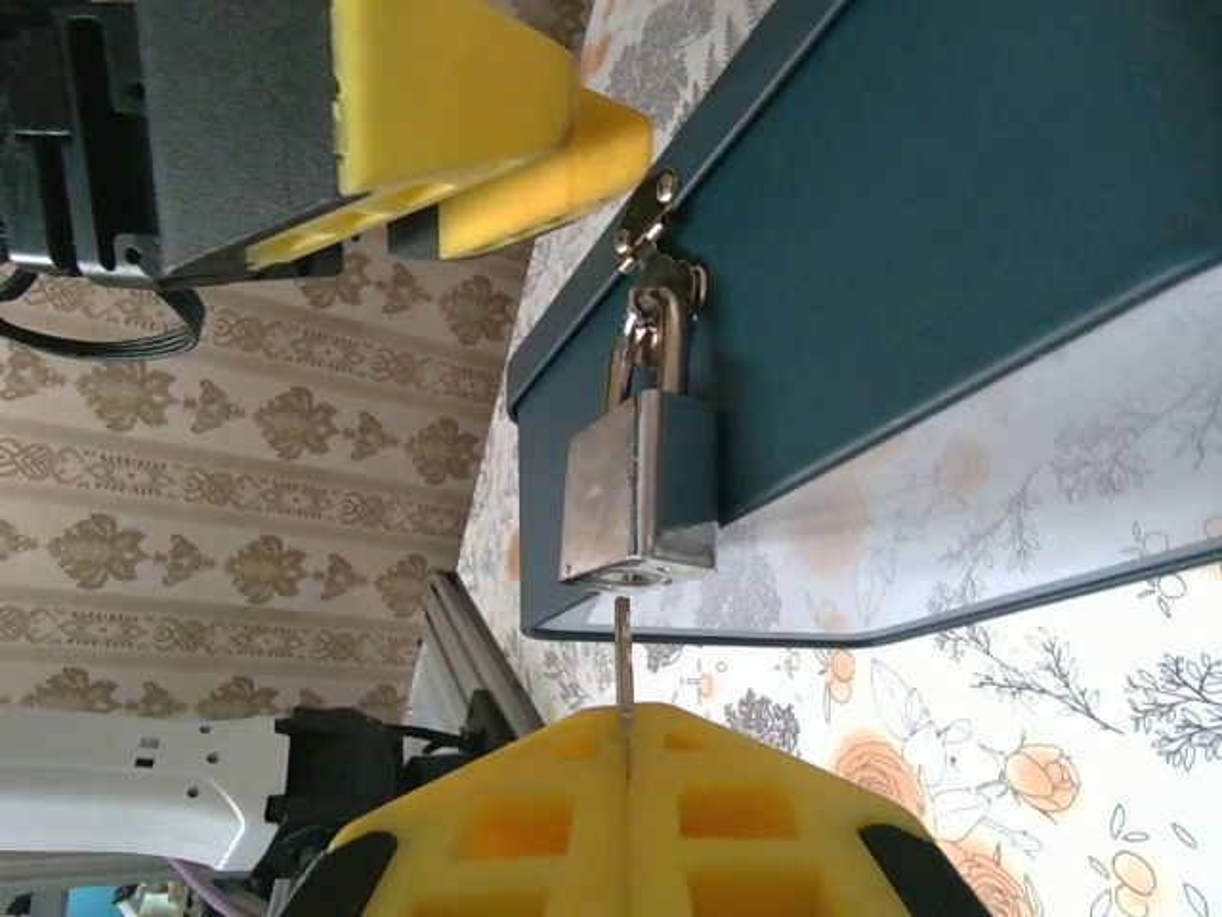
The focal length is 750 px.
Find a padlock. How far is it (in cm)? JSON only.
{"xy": [638, 530], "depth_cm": 10.2}
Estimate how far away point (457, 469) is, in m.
0.744
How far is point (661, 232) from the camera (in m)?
0.137
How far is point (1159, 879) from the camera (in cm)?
16.0
